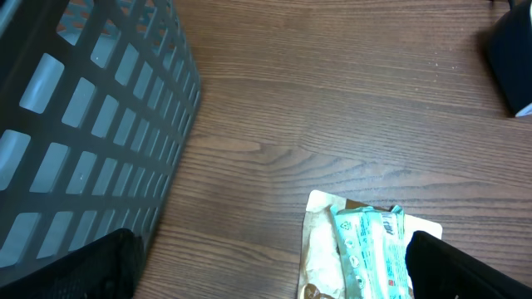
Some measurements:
If you covered the left half of this photo with your hand, would most of the barcode at (388, 223) still be visible?
Answer:
Yes.
If a curtain were drawn across the photo starting from the left edge, would the green packet at (370, 228) be hidden before the centre is?
Answer:
No.
